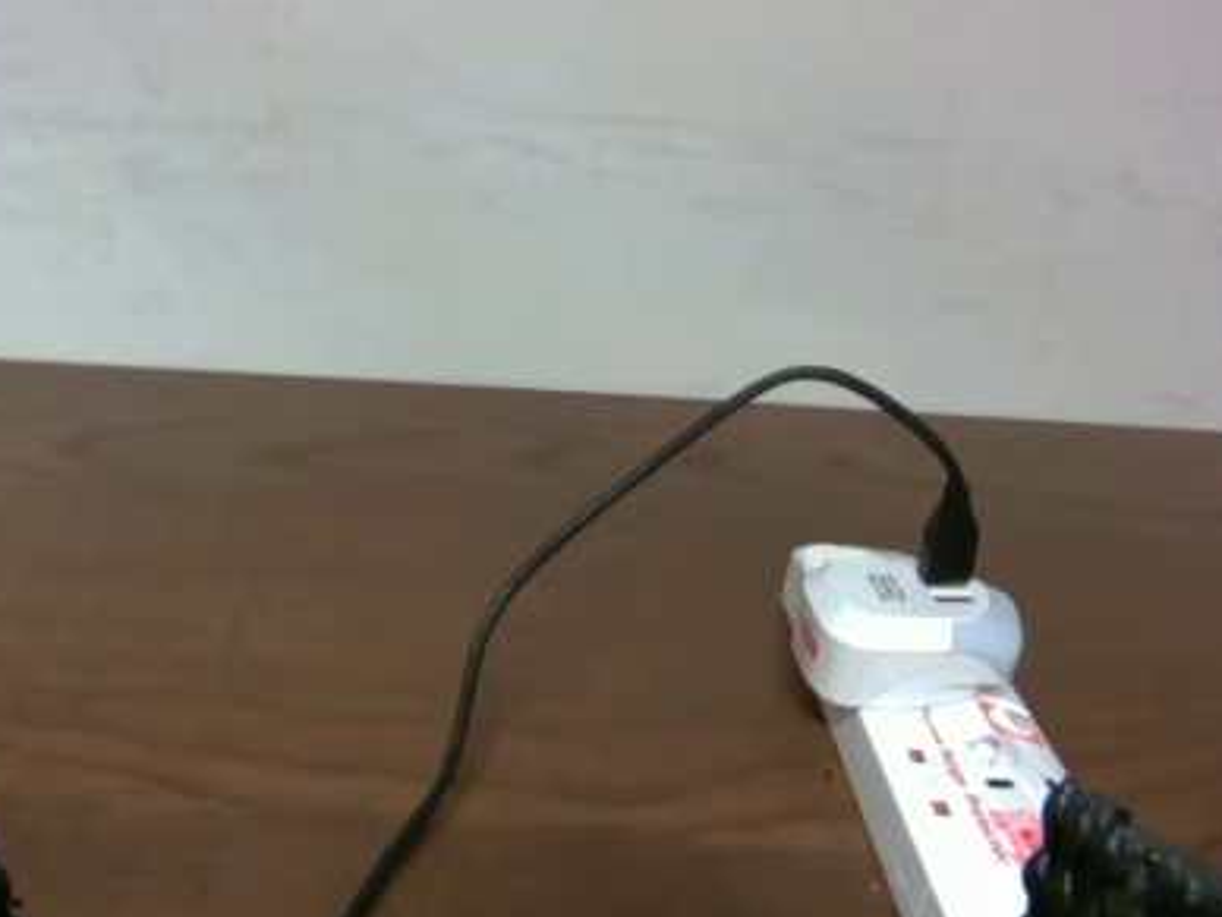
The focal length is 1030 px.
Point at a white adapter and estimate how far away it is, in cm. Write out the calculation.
Location: (905, 647)
Edge pixels: (863, 817), (1045, 744)
Size in the image = √((1045 - 863)² + (817 - 744)²) = 196 px
Actual size ≈ 6.3 cm
Distance = focal length · actual size / size in the image = 1030 · 6.3 / 196 = 33.1 cm
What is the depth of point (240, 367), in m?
0.61
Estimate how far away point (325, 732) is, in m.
0.35
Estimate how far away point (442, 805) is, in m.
0.33
